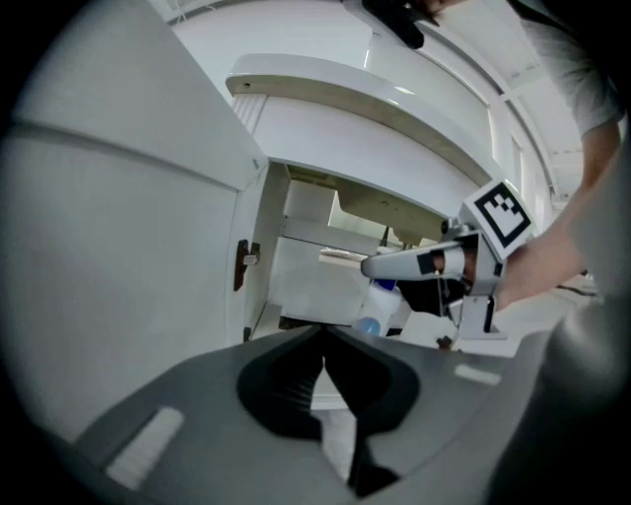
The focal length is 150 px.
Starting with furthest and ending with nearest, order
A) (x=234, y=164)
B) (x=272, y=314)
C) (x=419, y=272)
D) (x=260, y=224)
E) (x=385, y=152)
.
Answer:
(x=272, y=314), (x=260, y=224), (x=385, y=152), (x=419, y=272), (x=234, y=164)

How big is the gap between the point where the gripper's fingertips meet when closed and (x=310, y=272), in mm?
556

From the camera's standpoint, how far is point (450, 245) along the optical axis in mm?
113

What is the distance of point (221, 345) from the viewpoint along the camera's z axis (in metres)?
0.14

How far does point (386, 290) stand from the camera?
166 millimetres

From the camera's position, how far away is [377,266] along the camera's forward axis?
0.15 m

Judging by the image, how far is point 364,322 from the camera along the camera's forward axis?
0.17 m

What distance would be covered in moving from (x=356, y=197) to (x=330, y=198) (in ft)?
1.00

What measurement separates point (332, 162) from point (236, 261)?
0.530 feet

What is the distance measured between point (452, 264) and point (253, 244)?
255 millimetres

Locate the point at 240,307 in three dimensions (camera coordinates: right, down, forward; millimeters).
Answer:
(-111, 78, 192)

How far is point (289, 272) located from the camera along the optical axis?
0.65 m

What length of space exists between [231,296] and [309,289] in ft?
1.78

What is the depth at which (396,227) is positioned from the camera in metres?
0.42

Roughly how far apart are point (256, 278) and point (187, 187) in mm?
339

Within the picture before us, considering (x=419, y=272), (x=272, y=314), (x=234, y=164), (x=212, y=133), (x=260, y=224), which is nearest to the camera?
(x=212, y=133)

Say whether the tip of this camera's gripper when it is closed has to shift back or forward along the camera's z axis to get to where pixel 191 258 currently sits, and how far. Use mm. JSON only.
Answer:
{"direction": "back", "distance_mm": 27}

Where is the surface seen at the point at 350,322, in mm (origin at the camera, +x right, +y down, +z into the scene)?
(176, 375, 752)

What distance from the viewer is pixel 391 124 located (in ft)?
0.48

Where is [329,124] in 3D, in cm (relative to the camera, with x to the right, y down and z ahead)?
(1.5, -15.9, 15.1)

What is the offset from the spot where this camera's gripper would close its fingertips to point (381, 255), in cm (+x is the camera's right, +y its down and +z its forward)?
(5.7, -5.0, 3.6)

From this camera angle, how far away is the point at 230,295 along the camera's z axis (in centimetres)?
15.4

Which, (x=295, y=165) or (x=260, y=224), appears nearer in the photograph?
(x=295, y=165)

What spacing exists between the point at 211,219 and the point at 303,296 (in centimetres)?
63.5

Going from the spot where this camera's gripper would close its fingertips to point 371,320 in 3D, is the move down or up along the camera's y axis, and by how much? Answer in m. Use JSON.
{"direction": "down", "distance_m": 0.030}

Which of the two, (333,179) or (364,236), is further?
(364,236)
